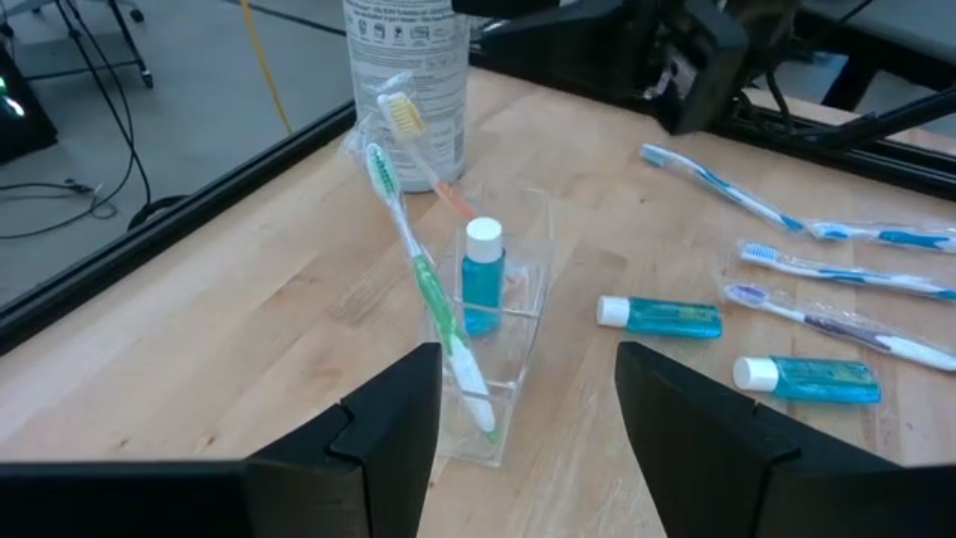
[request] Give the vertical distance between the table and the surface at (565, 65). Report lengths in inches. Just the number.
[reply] 7.6
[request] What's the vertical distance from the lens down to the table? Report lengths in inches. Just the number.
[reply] 11.5
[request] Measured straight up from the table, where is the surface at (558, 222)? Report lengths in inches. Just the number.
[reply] 0.0
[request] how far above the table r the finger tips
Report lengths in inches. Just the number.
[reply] 7.9
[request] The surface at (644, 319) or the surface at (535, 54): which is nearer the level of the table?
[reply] surface at (644, 319)
